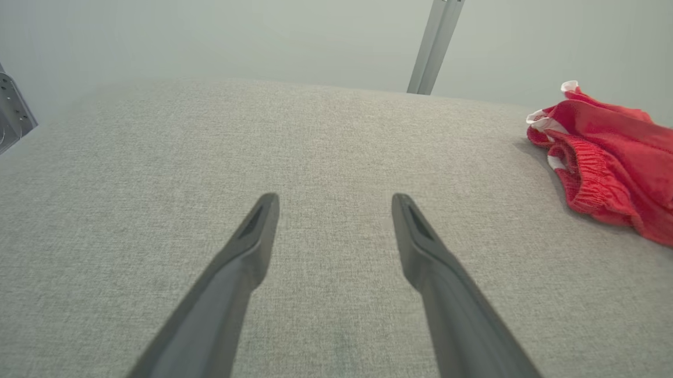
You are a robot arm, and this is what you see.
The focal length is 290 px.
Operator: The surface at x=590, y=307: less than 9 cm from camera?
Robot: No.
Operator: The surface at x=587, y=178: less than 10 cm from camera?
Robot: No.
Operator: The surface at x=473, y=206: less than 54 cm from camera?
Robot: Yes.
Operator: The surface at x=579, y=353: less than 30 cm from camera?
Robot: Yes.
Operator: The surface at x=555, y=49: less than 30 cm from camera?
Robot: No.
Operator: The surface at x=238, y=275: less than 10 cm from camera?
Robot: Yes.
